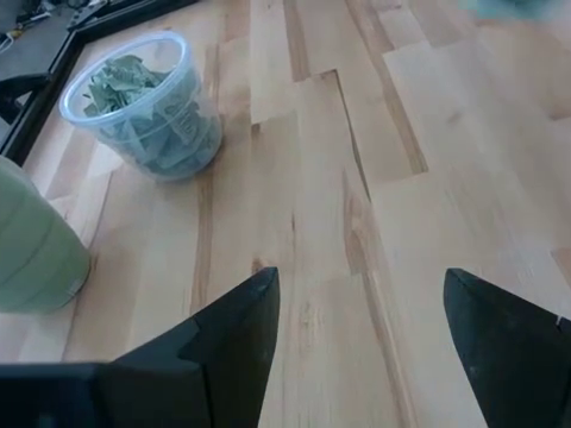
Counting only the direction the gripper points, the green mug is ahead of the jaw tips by 5in.
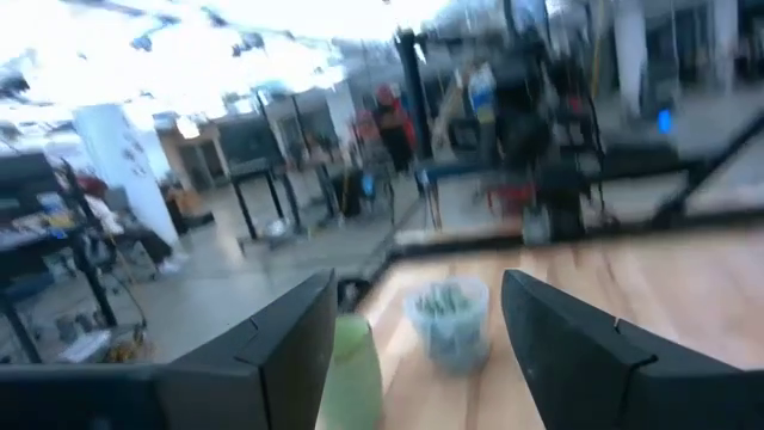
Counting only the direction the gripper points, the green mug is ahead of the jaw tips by 8in.
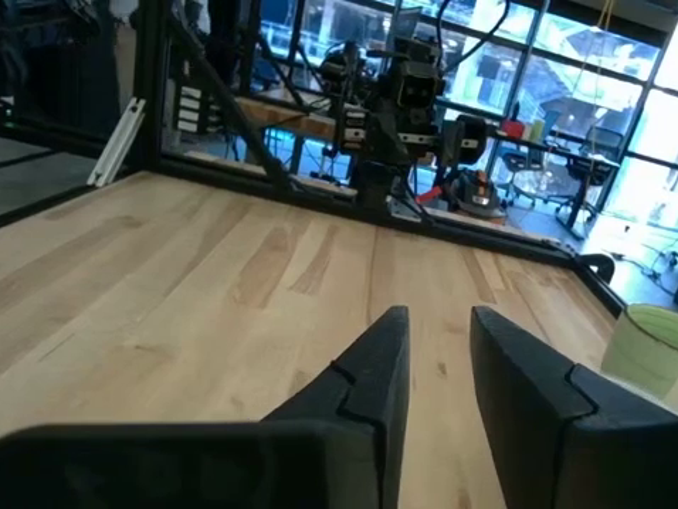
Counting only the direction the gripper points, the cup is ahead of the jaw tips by 8in.
